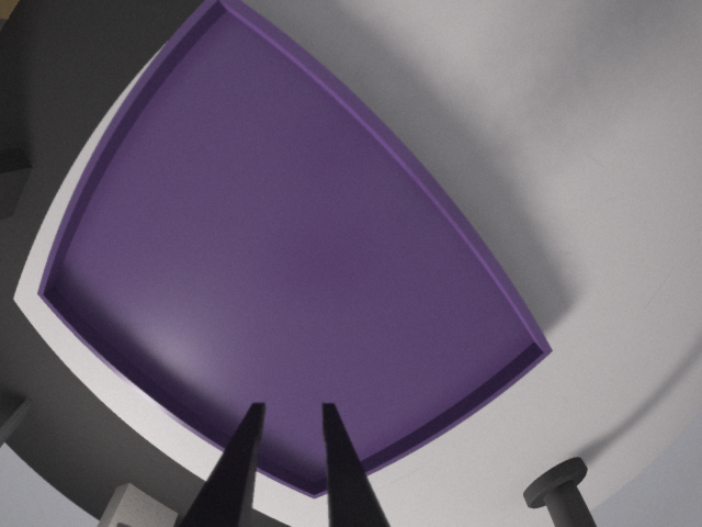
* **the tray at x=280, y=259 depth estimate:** 155 mm
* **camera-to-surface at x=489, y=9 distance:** 117 mm
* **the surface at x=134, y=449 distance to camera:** 1300 mm
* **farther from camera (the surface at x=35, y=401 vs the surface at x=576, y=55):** the surface at x=35, y=401
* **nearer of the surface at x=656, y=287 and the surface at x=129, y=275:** the surface at x=129, y=275
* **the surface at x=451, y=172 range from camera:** 148 mm
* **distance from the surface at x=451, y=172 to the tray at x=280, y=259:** 97 mm
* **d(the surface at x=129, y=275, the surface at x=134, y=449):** 1950 mm
